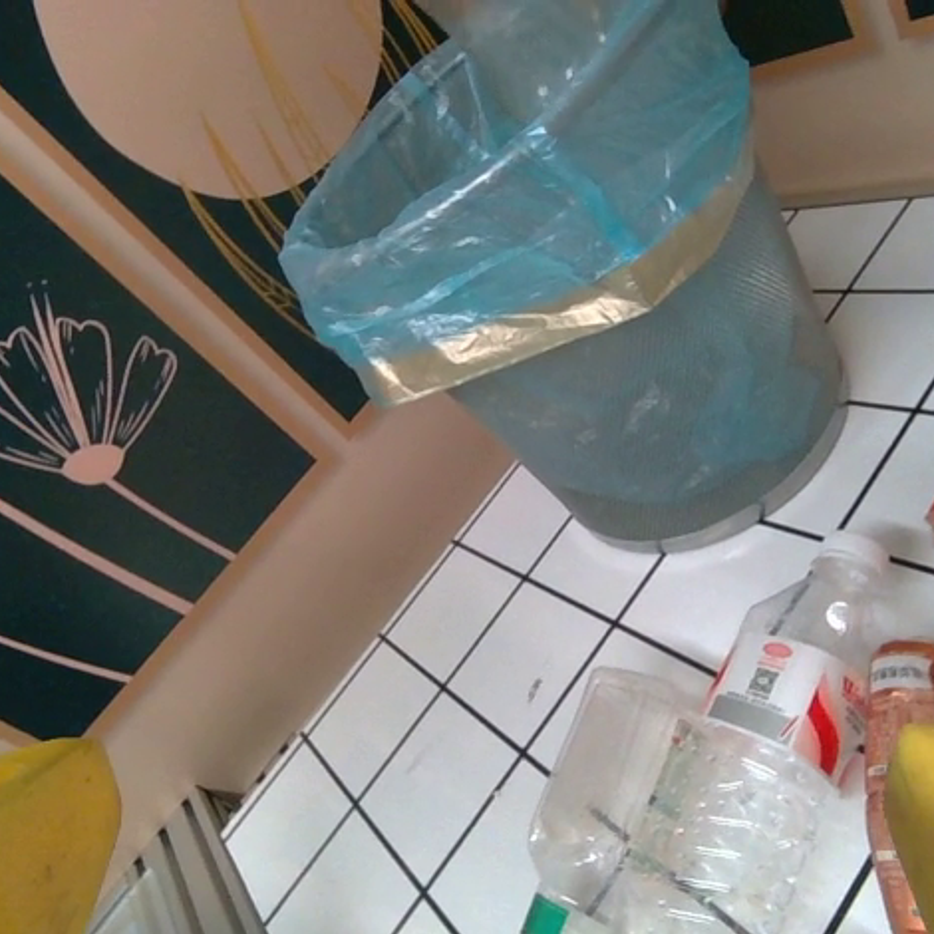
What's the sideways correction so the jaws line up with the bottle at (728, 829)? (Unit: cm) Right by 11.0 centimetres
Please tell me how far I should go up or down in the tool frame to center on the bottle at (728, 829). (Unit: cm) Down by 22.5 centimetres
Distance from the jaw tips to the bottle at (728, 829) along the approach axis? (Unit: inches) 7.1 inches
